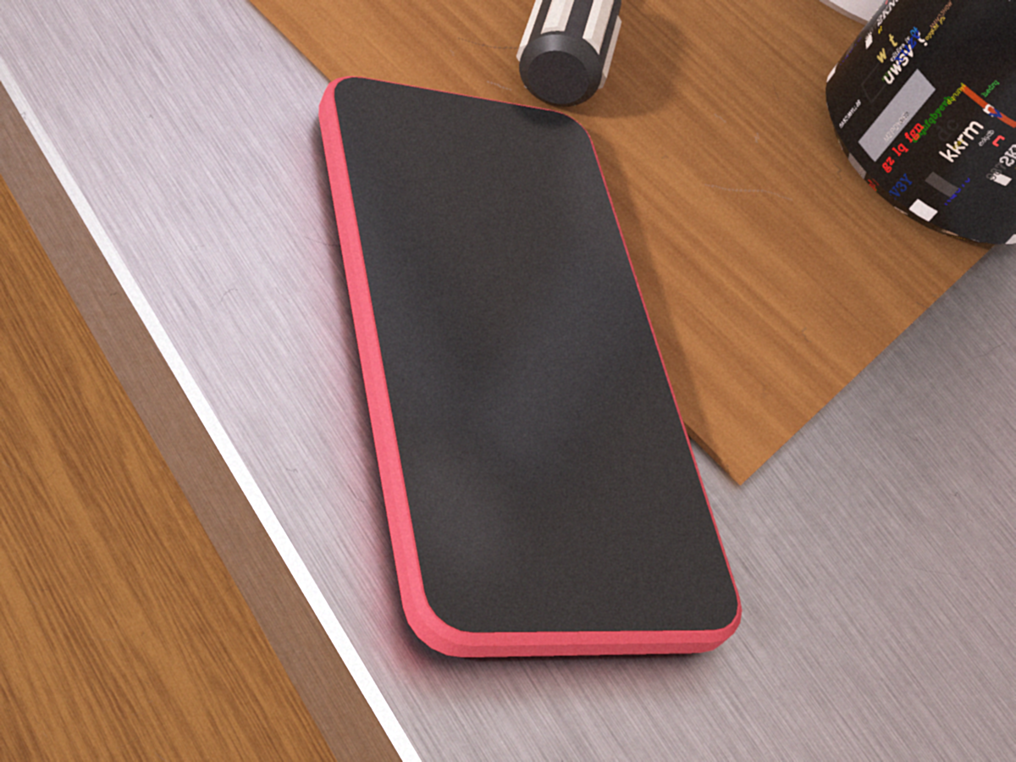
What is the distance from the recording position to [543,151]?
35.7cm

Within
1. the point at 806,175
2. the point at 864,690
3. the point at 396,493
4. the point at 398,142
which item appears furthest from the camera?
the point at 806,175

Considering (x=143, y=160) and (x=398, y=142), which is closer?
(x=143, y=160)

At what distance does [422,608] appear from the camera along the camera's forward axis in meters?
0.26

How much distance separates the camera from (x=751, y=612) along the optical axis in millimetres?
305

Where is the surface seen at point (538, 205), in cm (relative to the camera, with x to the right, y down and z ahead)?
(0.8, -4.4, 34.3)

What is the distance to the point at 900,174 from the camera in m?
0.41

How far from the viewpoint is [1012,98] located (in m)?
0.38

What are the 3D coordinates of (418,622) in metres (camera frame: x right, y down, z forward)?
(-0.017, 0.046, 0.262)

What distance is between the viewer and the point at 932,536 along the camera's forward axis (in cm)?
34.4

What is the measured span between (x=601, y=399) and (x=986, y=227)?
169 millimetres

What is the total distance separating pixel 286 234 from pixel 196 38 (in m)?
0.07

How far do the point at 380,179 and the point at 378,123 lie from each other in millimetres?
19

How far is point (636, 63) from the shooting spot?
1.355ft

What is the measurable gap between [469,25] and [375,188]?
0.296 feet

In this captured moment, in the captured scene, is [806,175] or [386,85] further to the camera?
[806,175]

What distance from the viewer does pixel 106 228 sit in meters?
0.30
